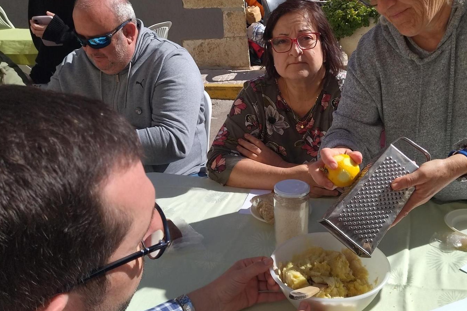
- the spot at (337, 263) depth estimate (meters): 1.137
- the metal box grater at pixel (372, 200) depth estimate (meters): 1.095
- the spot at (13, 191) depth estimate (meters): 0.688
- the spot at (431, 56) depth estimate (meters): 1.395
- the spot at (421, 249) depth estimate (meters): 1.274
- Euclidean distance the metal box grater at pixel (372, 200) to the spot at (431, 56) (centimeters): 48.9
